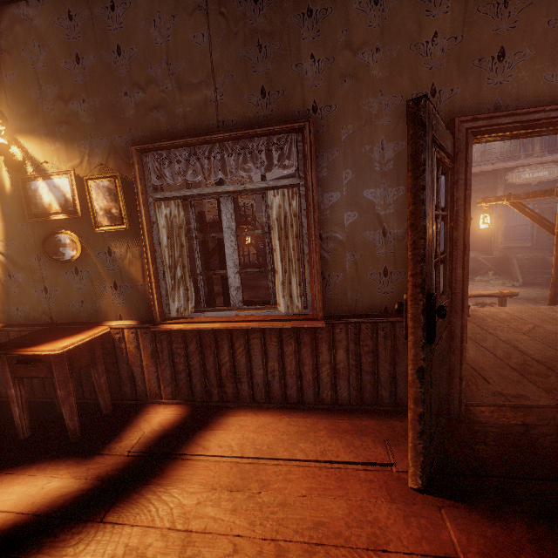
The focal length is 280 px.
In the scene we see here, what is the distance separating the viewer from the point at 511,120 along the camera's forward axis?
192 centimetres

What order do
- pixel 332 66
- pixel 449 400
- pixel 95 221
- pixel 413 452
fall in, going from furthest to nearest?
pixel 95 221, pixel 449 400, pixel 332 66, pixel 413 452

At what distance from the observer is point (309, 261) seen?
233cm

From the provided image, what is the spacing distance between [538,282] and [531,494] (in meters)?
12.2

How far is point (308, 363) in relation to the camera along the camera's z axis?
2510mm

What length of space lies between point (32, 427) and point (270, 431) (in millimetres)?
2245

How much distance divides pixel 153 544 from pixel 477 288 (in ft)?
41.3

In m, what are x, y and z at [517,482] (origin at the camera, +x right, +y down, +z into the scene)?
(1.45, 1.24, 1.70)

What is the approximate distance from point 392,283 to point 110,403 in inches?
114

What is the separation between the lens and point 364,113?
2.15 metres

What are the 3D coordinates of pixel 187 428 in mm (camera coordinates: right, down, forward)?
(-790, 1297, 2420)

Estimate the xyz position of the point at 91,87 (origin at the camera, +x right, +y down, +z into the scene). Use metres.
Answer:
(-1.64, -1.67, 2.44)

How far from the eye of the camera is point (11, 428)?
261cm

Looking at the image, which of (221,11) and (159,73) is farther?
(159,73)

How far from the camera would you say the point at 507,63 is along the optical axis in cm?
196

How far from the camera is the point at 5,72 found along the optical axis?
254 cm

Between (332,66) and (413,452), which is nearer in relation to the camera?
(413,452)

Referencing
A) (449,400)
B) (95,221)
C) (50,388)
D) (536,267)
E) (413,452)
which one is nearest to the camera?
(413,452)

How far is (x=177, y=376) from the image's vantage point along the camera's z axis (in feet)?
8.98

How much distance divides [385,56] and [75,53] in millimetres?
2594

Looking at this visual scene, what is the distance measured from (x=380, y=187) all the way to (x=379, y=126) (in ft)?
1.47

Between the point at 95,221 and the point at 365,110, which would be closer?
the point at 365,110

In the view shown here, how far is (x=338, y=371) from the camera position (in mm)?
2479
